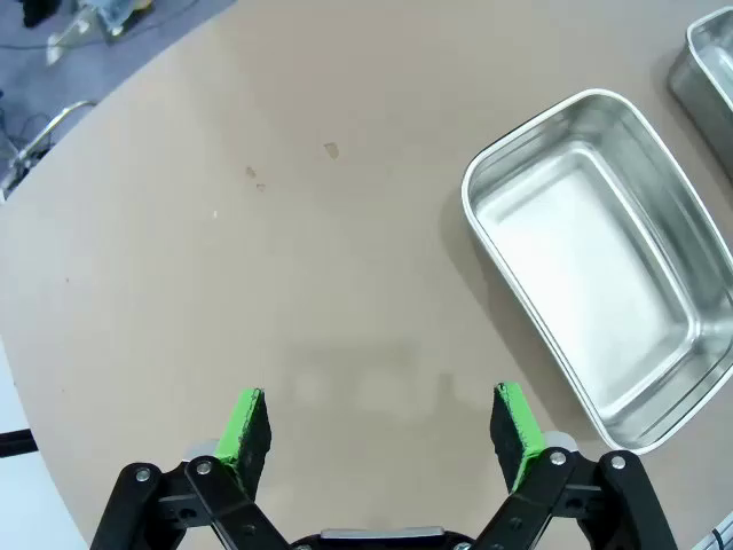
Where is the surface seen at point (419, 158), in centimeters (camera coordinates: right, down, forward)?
(3.4, -7.8, 25.7)

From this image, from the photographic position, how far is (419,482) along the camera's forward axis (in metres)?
0.235

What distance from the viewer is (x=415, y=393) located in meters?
0.241

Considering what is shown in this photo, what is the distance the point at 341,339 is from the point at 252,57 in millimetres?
226

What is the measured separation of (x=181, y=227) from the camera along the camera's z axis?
0.276 metres

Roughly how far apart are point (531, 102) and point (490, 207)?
0.279 ft

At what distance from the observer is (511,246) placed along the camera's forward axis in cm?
24.3

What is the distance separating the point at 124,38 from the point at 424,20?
6.082 ft

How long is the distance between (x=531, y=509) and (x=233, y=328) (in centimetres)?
22.5

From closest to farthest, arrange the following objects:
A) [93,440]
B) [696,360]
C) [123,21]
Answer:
1. [696,360]
2. [93,440]
3. [123,21]

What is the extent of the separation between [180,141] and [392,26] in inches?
7.22

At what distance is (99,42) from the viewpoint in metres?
1.442

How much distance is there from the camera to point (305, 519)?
0.241m

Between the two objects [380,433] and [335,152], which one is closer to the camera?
[380,433]

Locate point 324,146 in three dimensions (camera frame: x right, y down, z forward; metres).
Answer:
(-0.028, -0.090, 0.267)

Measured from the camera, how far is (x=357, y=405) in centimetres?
24.5

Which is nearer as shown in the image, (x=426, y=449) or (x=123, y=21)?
(x=426, y=449)

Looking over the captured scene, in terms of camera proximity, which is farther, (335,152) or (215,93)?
(215,93)

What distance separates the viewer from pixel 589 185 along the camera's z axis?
0.240 metres

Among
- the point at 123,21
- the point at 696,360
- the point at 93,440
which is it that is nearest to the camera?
the point at 696,360

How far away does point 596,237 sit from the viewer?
0.236 m

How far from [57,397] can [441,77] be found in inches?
15.85

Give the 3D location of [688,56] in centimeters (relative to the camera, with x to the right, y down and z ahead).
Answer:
(22.3, -15.5, 19.2)
